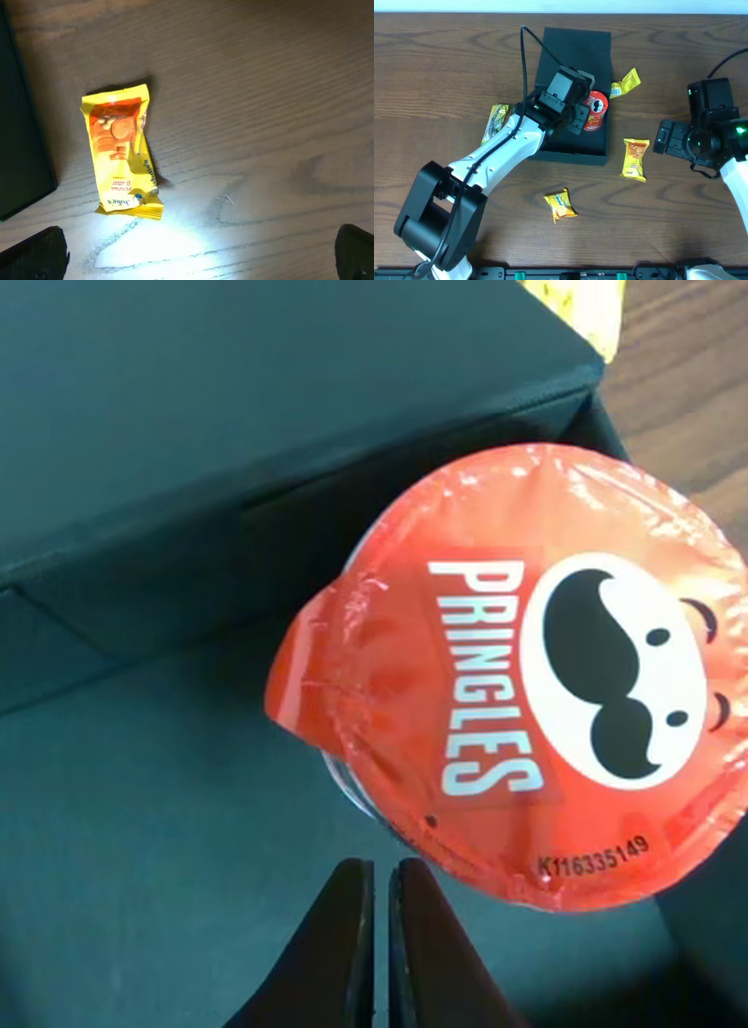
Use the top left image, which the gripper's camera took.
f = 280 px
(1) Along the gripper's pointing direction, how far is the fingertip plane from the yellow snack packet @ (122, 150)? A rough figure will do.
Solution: Something like 14 centimetres.
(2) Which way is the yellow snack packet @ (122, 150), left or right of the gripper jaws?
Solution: Left, judging by the image.
